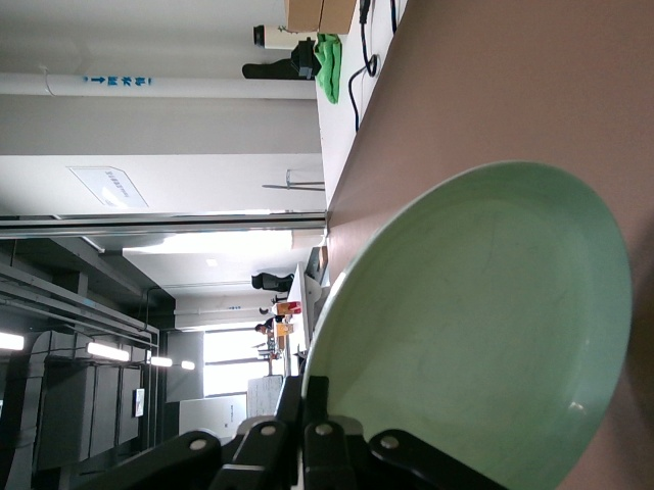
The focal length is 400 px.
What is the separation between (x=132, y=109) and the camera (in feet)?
7.115

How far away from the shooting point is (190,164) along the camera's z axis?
2.285 metres

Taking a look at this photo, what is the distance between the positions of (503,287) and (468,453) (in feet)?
0.277

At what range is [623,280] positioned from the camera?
178mm

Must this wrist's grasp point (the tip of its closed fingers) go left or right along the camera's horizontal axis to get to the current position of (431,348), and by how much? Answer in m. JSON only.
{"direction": "right", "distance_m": 0.055}

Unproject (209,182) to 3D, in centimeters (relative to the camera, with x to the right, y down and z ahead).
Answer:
(-75.3, -42.2, 247.9)

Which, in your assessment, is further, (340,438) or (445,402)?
(445,402)

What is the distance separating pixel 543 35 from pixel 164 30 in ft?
7.135

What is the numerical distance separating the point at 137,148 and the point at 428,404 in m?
2.324

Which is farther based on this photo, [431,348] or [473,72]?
[473,72]

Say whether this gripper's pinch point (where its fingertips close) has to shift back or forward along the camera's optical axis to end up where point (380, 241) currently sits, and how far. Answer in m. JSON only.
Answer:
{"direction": "back", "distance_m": 0.021}

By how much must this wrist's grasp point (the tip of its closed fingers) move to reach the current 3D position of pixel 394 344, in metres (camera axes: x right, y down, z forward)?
(0.038, -0.022, 0.002)

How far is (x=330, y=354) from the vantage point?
15.2cm

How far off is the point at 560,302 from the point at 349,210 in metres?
0.689

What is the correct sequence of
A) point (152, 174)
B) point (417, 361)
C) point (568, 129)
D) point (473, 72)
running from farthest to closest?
point (152, 174) → point (473, 72) → point (568, 129) → point (417, 361)

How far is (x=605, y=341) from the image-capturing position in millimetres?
187

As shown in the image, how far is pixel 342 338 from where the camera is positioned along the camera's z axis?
0.153 m

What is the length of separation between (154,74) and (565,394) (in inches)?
99.16

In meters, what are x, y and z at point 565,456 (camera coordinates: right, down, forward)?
(0.114, 0.101, 0.191)

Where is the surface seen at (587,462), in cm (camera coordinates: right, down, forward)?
(15.4, 12.8, 23.6)

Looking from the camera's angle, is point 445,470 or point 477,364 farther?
point 477,364

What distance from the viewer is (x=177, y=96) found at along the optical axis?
2220mm

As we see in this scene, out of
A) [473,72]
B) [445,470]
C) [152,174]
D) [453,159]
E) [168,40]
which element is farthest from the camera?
[152,174]

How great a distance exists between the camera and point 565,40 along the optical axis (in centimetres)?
23.9

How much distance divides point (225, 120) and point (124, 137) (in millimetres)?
550

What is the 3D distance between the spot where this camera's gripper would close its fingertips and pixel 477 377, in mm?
81

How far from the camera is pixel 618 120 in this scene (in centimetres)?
20.6
